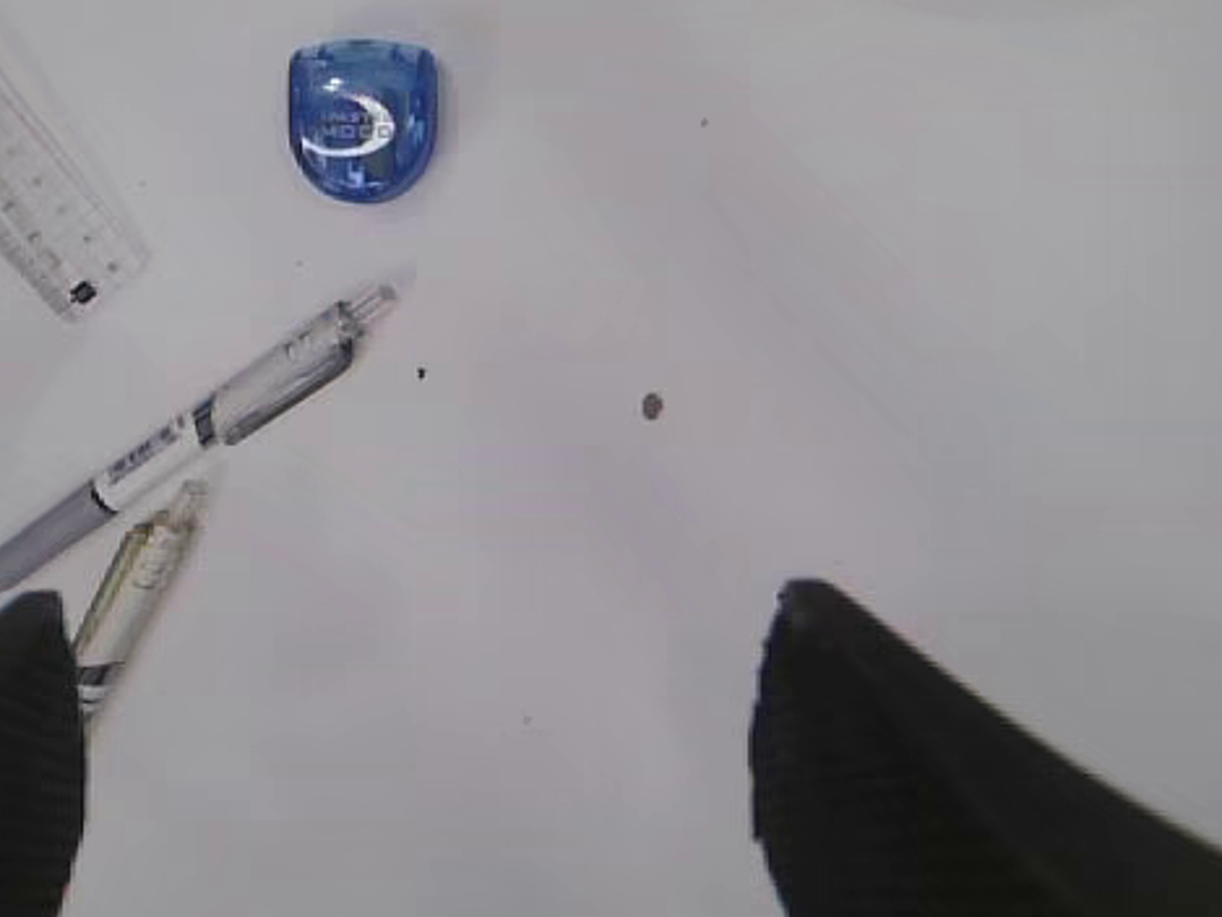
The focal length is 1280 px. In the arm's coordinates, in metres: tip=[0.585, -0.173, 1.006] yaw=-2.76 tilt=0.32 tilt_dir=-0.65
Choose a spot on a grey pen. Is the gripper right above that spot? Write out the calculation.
Grey pen: pixel (316, 352)
Spot straight below the gripper: (533, 328)
Offset right in the picture ~ -0.055 m
Offset up in the picture ~ -0.006 m
Picture right, in the arm's axes = (cos(yaw), sin(yaw)) = (cos(-2.76), sin(-2.76)) = (-0.928, -0.372)
Picture up, in the arm's axes = (-sin(yaw), cos(yaw)) = (0.372, -0.928)
Move = offset right * picture right + offset up * picture up = -0.055 * (-0.928, -0.372) + (-0.006) * (0.372, -0.928) = (0.049, 0.026) m
Target = tip + move = (0.585, -0.173) + (0.049, 0.026) = (0.634, -0.147) m
Distance to move = sqrt(0.049**2 + 0.026**2) = 0.055 m
Lined up (within 0.02 m)? 0.055 >= 0.02, so no
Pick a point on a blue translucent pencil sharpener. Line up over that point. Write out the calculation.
Blue translucent pencil sharpener: pixel (360, 92)
Spot straight below the gripper: (533, 328)
Offset right in the picture ~ -0.042 m
Offset up in the picture ~ 0.060 m
Picture right, in the arm's axes = (cos(yaw), sin(yaw)) = (cos(-2.76), sin(-2.76)) = (-0.928, -0.372)
Picture up, in the arm's axes = (-sin(yaw), cos(yaw)) = (0.372, -0.928)
Move = offset right * picture right + offset up * picture up = -0.042 * (-0.928, -0.372) + 0.060 * (0.372, -0.928) = (0.061, -0.040) m
Target = tip + move = (0.585, -0.173) + (0.061, -0.040) = (0.646, -0.213) m
Distance to move = sqrt(0.061**2 + (-0.040)**2) = 0.073 m
Lined up before the move (within 0.02 m)? 0.073 >= 0.02, so no
